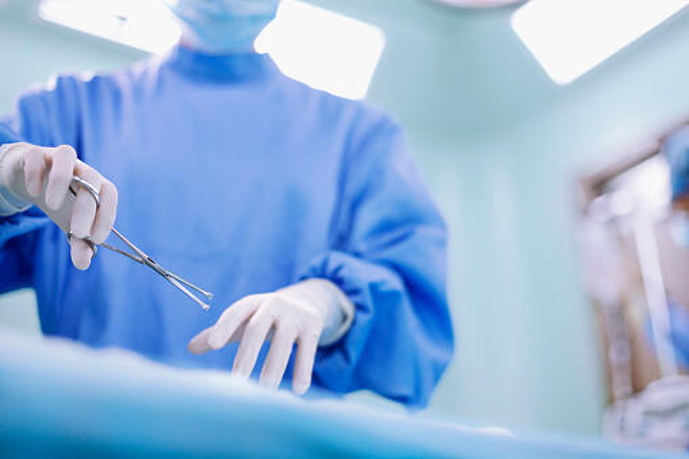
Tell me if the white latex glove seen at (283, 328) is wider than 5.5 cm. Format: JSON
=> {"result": true}
